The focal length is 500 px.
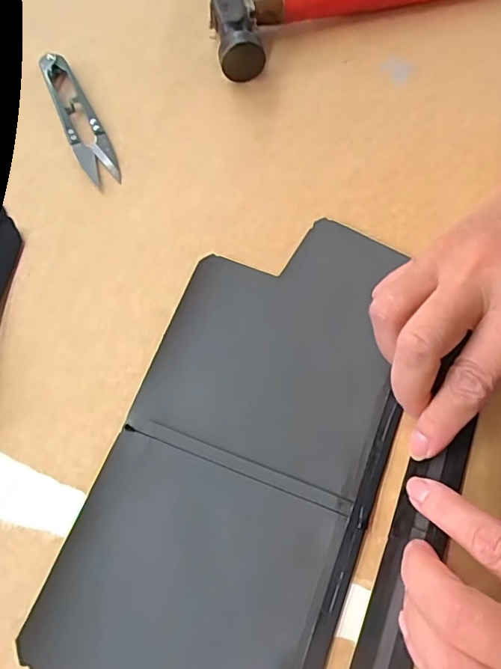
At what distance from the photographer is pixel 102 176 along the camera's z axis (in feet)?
0.997

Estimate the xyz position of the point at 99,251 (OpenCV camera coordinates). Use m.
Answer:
(-0.088, -0.048, 0.291)

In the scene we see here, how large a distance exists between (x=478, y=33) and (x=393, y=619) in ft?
1.179

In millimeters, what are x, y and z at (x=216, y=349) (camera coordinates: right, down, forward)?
(-19, 8, 272)

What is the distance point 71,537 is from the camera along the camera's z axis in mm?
241

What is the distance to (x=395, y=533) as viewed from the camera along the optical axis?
0.236m

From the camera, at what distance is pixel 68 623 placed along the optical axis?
0.228m

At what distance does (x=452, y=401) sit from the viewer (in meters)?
0.224

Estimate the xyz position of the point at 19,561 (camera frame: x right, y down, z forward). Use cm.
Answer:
(-10.9, 10.8, 23.6)

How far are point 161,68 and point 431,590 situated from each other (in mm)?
338

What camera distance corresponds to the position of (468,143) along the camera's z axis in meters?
0.306

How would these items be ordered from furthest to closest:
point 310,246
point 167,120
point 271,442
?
point 167,120, point 310,246, point 271,442

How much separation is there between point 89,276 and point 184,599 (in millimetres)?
177

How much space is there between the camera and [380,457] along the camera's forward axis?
0.810 feet

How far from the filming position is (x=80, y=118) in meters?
0.316

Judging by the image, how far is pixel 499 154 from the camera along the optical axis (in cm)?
30.5

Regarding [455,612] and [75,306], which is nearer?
[455,612]

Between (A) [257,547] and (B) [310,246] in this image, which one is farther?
(B) [310,246]

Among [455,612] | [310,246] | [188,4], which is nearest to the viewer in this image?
[455,612]

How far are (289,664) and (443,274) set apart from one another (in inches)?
7.37

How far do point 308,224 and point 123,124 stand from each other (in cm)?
13.7

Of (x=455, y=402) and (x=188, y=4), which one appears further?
(x=188, y=4)

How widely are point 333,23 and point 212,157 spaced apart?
13.1 cm
